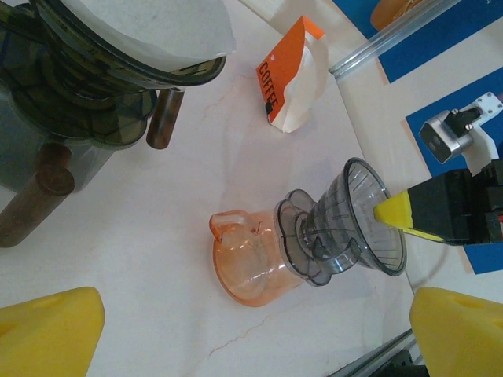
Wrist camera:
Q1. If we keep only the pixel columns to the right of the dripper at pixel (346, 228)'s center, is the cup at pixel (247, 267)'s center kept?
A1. no

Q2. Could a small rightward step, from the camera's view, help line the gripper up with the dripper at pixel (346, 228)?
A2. yes

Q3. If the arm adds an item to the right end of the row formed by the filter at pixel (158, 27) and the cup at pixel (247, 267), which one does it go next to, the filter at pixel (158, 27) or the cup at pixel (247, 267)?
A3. the cup

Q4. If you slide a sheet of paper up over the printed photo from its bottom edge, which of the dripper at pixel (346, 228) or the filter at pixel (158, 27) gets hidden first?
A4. the dripper

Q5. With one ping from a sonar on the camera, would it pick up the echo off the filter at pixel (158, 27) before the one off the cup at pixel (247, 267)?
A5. yes

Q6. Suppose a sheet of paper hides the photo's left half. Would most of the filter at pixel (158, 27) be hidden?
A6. yes

